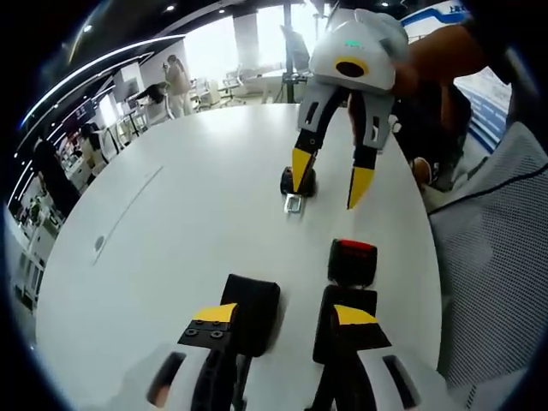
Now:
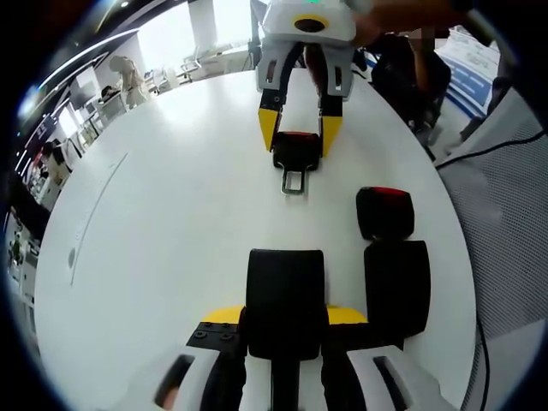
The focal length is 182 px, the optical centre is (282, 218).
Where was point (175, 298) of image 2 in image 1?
[181, 290]
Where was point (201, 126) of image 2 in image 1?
[230, 157]
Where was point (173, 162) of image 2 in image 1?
[201, 185]
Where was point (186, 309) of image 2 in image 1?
[186, 299]
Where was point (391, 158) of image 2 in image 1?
[384, 211]
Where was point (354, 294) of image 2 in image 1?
[308, 320]
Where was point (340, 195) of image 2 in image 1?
[322, 240]
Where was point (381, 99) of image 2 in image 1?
[398, 146]
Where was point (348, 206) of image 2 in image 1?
[325, 251]
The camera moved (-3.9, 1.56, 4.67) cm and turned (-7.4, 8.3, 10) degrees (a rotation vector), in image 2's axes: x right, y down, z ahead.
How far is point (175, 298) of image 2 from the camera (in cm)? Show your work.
In image 1: (181, 290)
Lens distortion: too large to triangulate
Depth ≈ 12.6 cm
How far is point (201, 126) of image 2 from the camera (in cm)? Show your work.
In image 1: (230, 157)
Lens distortion: too large to triangulate
Depth ≈ 25.7 cm
